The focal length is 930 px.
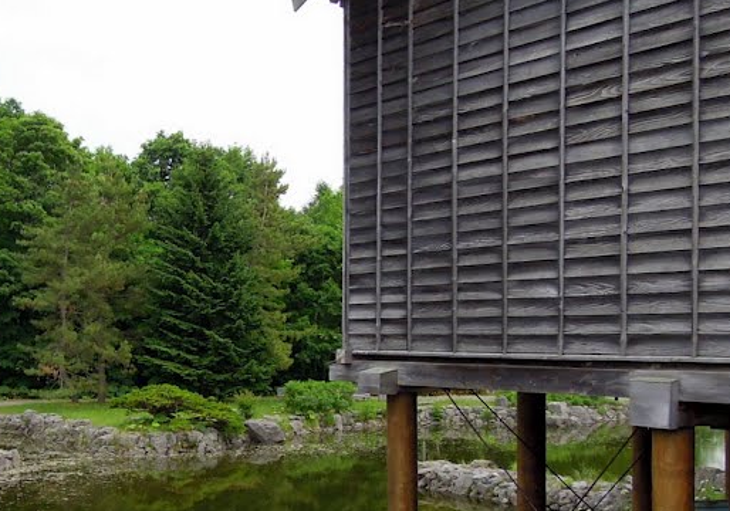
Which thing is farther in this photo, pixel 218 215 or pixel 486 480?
pixel 218 215

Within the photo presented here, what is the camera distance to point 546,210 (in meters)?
7.82

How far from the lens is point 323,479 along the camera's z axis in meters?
23.6

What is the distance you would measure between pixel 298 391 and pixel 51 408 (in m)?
9.23

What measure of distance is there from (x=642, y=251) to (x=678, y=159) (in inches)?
27.8

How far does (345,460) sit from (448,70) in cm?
1966

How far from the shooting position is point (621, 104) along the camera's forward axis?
7.39 m

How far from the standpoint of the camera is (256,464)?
25816 mm

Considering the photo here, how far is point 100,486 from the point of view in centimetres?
2170

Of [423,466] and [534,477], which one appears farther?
[423,466]

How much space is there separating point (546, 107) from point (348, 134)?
2144 millimetres

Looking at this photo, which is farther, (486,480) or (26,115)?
(26,115)

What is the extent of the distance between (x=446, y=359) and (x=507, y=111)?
2250 millimetres

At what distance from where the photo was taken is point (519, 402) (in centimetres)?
1162

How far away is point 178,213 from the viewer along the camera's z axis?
33.3 m

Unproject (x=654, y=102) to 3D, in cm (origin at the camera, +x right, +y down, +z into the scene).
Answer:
(209, -112, 724)

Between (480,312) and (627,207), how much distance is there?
5.17 ft

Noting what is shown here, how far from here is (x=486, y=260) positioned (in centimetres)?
821

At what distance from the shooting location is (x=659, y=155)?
23.6ft

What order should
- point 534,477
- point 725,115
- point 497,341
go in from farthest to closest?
1. point 534,477
2. point 497,341
3. point 725,115

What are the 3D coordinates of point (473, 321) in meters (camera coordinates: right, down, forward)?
(0.92, 0.58, 8.31)

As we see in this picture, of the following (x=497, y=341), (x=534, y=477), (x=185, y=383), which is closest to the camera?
(x=497, y=341)

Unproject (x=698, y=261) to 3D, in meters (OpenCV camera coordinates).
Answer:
(2.32, 0.05, 6.97)
